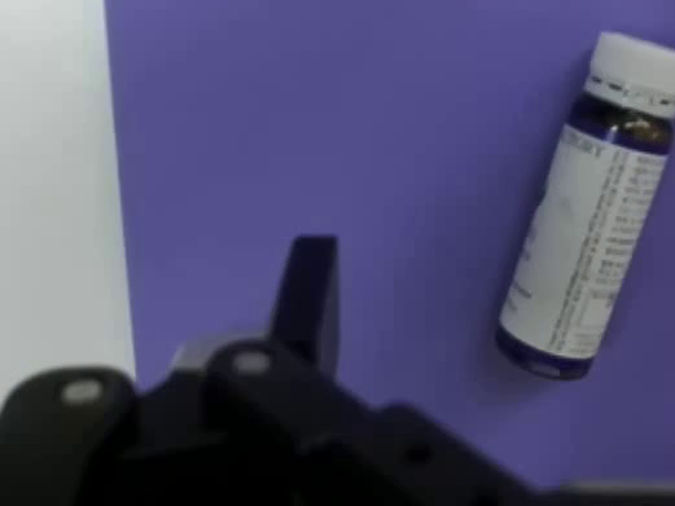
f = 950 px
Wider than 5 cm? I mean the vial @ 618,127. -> no
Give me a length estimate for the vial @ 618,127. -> 8.1 cm
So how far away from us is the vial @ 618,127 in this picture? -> 20.9 cm
